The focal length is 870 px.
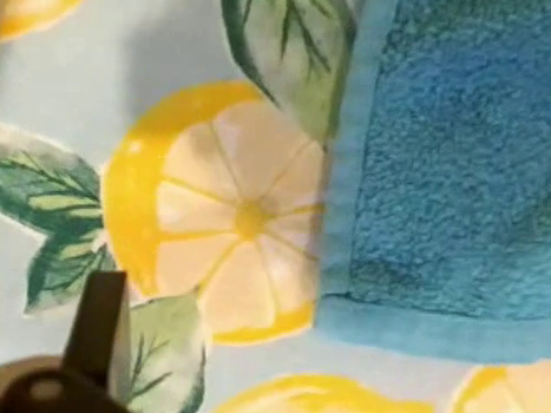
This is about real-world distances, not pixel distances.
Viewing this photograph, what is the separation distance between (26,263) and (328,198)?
90mm

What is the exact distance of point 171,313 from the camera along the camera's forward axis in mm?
255

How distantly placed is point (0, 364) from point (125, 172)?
2.91 inches

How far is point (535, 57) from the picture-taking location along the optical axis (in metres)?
0.23

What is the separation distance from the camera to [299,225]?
24.6 cm

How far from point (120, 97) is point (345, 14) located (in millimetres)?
64

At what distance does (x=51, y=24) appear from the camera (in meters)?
0.23

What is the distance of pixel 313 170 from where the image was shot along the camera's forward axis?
241 millimetres

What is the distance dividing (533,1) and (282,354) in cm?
12.0

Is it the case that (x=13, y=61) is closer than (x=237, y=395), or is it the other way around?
(x=13, y=61)

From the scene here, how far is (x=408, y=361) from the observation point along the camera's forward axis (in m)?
0.26

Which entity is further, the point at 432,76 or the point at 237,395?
the point at 237,395

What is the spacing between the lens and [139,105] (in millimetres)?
234

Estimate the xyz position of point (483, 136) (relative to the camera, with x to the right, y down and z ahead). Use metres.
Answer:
(0.055, -0.019, 0.236)

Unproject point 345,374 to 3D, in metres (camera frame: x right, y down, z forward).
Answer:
(0.020, 0.050, 0.262)

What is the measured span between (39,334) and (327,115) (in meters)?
0.11

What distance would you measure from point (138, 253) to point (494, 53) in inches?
4.38

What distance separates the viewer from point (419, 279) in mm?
249

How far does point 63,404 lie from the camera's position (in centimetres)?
11.0

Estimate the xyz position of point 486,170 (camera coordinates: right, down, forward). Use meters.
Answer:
(0.057, -0.010, 0.239)
